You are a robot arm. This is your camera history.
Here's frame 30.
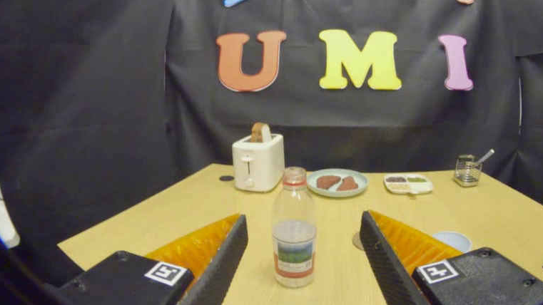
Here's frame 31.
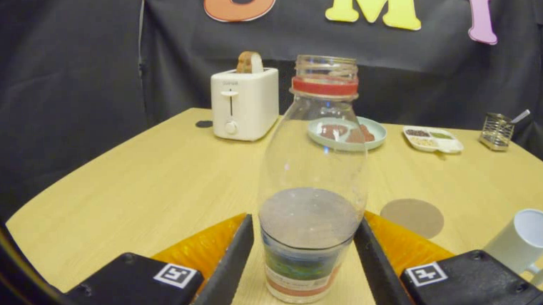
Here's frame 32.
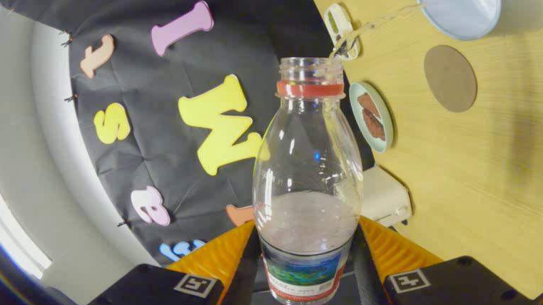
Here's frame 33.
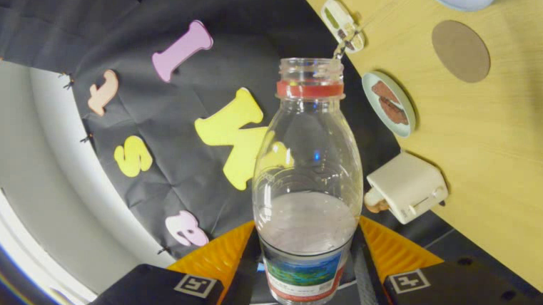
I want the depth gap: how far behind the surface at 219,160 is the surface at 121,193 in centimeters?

22.4

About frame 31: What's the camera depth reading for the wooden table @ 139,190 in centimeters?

32.1

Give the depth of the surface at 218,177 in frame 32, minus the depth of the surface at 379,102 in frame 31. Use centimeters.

23.2

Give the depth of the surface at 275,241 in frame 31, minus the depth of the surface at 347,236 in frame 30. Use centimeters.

-28.7

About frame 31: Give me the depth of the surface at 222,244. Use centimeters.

11.3

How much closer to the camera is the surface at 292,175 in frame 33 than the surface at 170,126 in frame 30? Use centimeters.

91.8

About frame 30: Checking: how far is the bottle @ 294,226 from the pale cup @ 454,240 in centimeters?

23.8

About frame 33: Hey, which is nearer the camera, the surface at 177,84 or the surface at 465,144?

surface at 465,144

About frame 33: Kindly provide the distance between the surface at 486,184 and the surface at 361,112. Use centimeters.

50.8

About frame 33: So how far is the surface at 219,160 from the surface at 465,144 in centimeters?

84.8

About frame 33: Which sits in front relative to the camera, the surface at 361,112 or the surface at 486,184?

surface at 486,184

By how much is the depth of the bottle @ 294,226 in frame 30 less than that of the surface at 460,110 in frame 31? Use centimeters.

40.6

